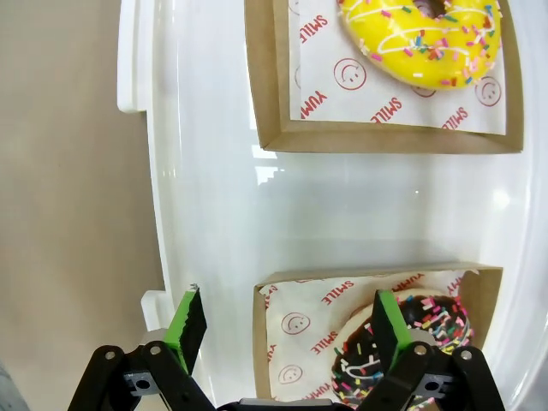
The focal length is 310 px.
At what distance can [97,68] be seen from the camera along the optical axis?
15.8 cm

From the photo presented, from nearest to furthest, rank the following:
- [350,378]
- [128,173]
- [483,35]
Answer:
[483,35], [350,378], [128,173]

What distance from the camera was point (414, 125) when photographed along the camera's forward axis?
0.155 meters

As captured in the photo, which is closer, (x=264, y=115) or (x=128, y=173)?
(x=264, y=115)

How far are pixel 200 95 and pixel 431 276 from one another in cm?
16.2

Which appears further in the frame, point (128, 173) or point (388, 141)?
point (128, 173)

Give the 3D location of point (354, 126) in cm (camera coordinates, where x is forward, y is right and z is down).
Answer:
(15.5, 4.2, -4.5)

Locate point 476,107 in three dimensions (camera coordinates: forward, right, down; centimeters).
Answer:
(14.6, 11.6, -6.1)

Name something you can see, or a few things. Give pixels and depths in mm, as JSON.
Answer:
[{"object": "sprinkled donut", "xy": [443, 318], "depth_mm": 148}]

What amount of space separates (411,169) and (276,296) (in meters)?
0.104

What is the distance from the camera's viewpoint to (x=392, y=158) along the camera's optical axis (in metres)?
0.161

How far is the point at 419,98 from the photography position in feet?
0.497

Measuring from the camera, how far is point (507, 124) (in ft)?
0.452

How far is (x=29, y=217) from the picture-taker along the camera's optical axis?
18.2cm

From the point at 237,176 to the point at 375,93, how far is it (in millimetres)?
87

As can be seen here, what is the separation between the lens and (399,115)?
154 millimetres

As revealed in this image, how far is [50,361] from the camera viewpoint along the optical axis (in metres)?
0.217

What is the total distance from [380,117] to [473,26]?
74 mm
